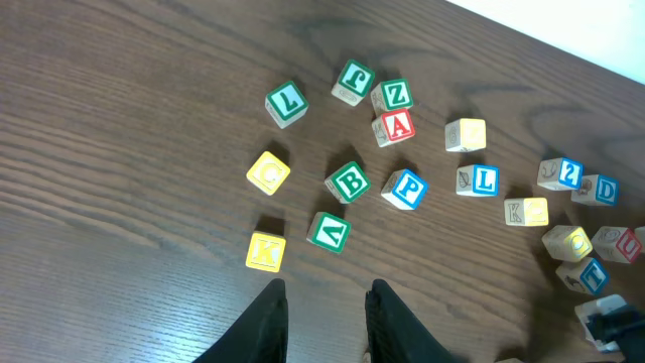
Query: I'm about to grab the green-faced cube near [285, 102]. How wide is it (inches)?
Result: 1.3
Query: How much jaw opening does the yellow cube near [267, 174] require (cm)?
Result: 3.1
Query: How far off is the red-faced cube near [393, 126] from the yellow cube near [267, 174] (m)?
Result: 0.132
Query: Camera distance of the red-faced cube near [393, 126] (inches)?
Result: 12.8
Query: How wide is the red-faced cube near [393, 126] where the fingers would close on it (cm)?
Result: 3.8
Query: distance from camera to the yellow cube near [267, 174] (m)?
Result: 0.296
